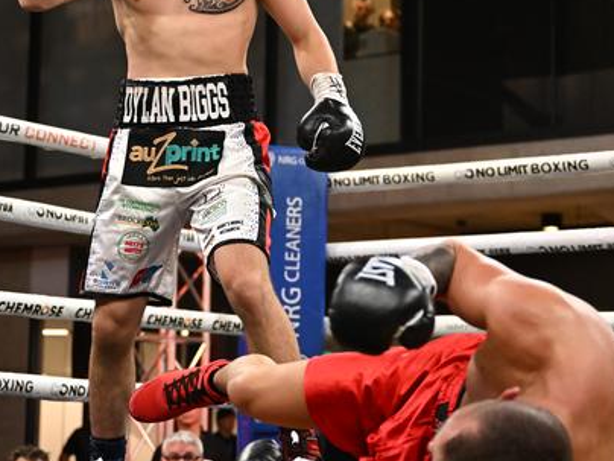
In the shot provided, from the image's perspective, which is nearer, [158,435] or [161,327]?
[161,327]

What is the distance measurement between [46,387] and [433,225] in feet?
24.4

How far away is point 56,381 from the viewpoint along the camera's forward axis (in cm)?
375

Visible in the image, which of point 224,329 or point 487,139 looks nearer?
point 224,329

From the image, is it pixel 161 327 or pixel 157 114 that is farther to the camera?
pixel 161 327

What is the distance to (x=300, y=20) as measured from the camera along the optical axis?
314 cm

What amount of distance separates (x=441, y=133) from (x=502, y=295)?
7972 mm

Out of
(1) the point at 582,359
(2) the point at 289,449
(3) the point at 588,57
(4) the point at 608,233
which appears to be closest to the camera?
(1) the point at 582,359

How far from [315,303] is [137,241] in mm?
1167

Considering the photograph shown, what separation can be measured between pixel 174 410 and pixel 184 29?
2.77 ft

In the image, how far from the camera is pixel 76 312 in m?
3.84

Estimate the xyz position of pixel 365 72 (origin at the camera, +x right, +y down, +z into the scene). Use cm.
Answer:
(41, -111, 1025)

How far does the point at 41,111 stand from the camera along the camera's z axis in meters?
11.6

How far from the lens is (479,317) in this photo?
2.01m

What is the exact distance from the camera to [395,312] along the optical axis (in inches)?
72.9

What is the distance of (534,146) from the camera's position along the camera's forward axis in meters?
9.48

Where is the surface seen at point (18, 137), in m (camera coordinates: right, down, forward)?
(-0.76, -0.24, 3.84)

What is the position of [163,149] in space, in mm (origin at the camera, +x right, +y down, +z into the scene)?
(-292, -163, 2964)

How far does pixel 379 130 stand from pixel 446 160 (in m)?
0.64

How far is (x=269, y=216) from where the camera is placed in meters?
2.95

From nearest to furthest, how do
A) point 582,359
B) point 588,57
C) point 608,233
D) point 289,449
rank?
point 582,359
point 289,449
point 608,233
point 588,57

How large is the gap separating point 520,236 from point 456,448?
212 cm

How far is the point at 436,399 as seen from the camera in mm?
2192
